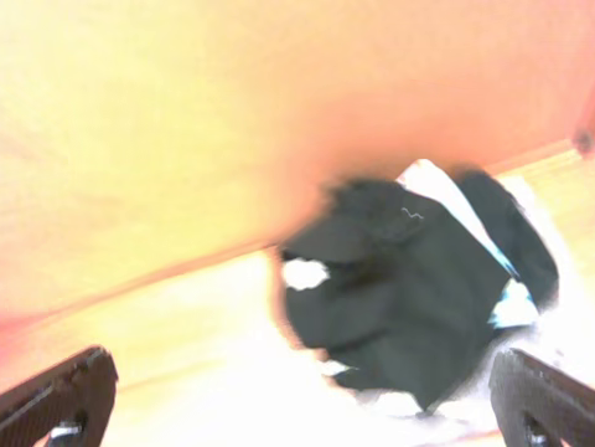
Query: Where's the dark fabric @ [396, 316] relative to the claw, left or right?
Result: right
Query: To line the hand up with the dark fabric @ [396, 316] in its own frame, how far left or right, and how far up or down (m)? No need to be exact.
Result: right by 0.09, down by 0.18
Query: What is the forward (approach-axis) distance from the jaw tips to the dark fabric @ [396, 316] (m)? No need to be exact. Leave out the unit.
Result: 0.25
